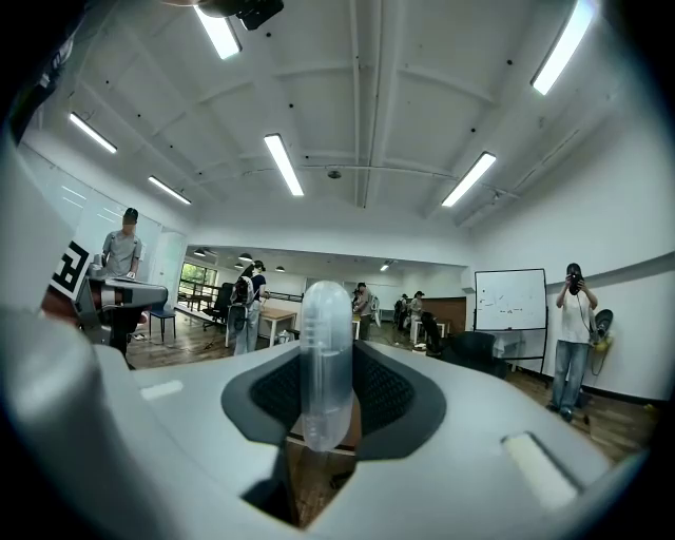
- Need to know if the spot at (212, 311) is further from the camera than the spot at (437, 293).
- no
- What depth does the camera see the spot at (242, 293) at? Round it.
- 2.1 meters
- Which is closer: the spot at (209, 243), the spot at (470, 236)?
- the spot at (470, 236)
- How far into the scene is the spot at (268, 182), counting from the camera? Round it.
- 3.3 meters
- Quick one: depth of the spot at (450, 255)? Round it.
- 3.2 meters
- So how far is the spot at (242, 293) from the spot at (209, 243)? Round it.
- 3.0 meters
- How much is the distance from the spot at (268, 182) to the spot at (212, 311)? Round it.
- 3.1 meters
